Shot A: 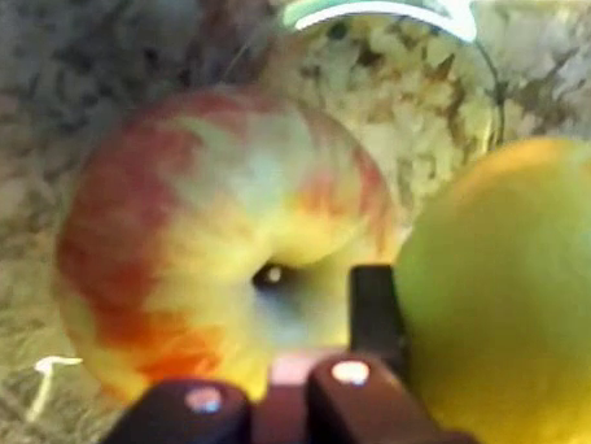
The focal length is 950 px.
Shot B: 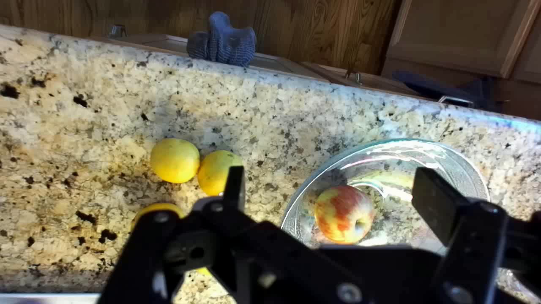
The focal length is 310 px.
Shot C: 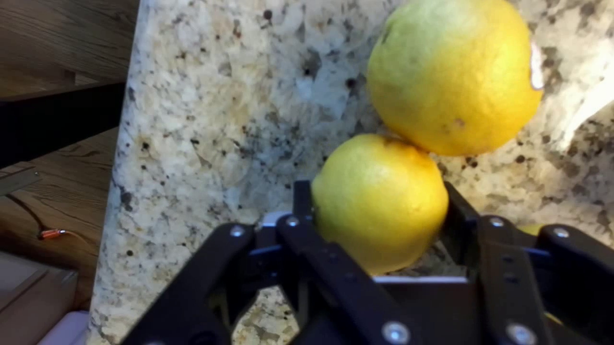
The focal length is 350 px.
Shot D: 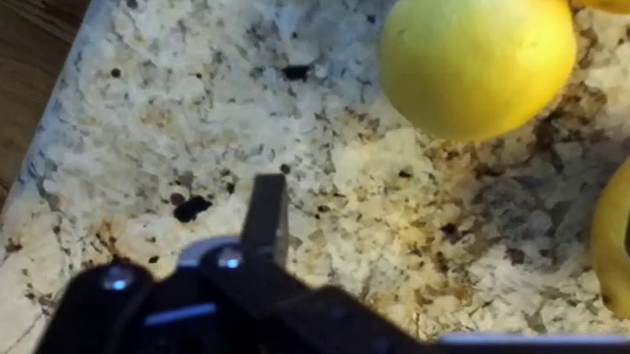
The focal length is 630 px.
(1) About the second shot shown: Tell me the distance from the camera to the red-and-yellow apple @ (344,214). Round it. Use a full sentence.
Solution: The z-distance from the camera to the red-and-yellow apple @ (344,214) is 16 in.
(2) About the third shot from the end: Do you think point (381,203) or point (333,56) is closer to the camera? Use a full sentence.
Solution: Comparing point (381,203) and point (333,56), the smaller distance from the camera belongs to point (381,203).
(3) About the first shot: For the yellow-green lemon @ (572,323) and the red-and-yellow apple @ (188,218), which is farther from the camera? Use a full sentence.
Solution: As for the yellow-green lemon @ (572,323) and the red-and-yellow apple @ (188,218), the farther away is the red-and-yellow apple.
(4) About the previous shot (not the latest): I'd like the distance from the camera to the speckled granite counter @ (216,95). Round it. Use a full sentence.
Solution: The depth of the speckled granite counter @ (216,95) is 7 in.
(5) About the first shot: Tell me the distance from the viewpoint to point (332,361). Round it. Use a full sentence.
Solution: The camera is separated from point (332,361) by 5 in.
